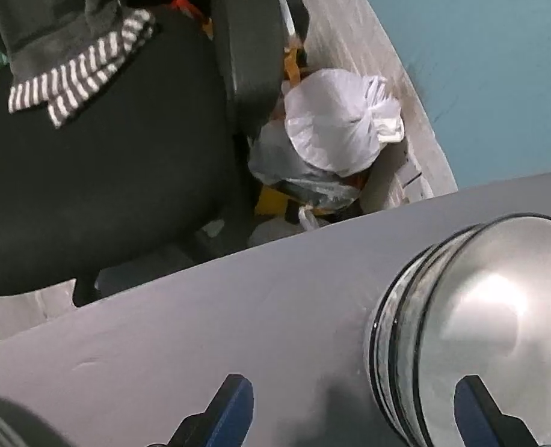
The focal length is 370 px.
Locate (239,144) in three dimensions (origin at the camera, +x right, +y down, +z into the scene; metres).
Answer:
(-0.078, -0.163, 0.749)

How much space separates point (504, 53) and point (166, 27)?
1.475 feet

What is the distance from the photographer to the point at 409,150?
0.62 meters

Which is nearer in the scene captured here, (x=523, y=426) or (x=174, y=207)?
(x=523, y=426)

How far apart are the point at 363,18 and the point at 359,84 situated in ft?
0.60

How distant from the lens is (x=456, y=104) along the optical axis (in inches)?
18.32

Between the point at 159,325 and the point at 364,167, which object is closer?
the point at 159,325

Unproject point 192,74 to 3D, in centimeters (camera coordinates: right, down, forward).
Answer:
(-11.8, -20.1, 46.1)

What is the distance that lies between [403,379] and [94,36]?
0.56 m

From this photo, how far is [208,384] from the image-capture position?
182mm

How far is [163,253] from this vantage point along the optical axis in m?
0.80

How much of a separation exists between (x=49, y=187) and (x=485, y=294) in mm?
486

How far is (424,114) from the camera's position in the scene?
0.55 meters

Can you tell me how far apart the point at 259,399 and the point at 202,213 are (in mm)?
297

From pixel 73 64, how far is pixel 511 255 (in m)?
0.56

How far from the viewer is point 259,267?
0.652 feet

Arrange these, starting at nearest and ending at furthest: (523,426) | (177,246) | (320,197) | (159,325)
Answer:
(523,426) → (159,325) → (320,197) → (177,246)

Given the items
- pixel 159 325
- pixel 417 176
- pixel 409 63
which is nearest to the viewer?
pixel 159 325

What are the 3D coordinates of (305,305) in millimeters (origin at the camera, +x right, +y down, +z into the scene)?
(16, 44, 195)

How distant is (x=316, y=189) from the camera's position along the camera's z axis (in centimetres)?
67.6

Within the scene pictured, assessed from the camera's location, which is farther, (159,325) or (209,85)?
(209,85)

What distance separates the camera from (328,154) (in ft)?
2.02

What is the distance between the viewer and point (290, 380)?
0.606 ft
